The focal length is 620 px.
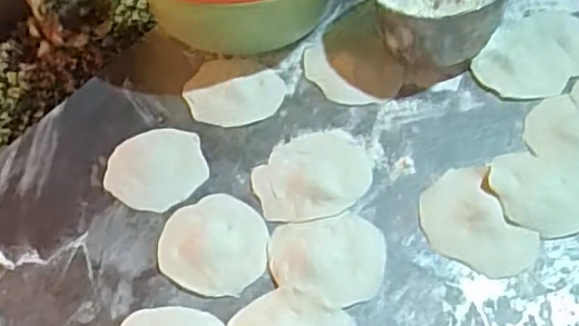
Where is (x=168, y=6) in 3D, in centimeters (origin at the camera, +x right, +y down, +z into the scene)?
(-12.2, -15.8, 62.4)

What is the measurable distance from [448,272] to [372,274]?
0.207 ft

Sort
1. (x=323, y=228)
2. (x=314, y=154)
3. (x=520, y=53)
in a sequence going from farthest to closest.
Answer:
(x=520, y=53)
(x=314, y=154)
(x=323, y=228)

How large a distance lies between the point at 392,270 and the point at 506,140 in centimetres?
18.7

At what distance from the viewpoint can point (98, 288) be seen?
528mm

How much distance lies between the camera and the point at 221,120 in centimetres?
64.1

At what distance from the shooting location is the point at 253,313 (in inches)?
19.89

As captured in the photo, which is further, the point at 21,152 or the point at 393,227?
the point at 21,152

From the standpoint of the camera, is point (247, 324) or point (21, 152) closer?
point (247, 324)

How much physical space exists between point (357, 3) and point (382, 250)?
0.343m

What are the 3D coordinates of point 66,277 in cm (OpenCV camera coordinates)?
(-19.3, 9.9, 53.4)

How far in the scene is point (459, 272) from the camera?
0.529m

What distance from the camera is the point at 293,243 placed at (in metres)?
0.545

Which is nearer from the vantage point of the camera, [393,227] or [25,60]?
[393,227]

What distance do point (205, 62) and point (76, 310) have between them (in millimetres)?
310

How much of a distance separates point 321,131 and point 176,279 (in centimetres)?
21.0

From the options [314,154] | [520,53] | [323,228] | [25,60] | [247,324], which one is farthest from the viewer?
[25,60]

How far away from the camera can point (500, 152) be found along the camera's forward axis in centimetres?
60.7

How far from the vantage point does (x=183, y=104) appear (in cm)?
65.1

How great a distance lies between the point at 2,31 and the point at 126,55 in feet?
1.225

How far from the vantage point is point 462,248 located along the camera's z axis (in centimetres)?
53.9

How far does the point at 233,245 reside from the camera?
53.8 cm

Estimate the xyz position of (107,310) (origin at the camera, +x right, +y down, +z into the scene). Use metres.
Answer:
(-0.151, 0.123, 0.514)
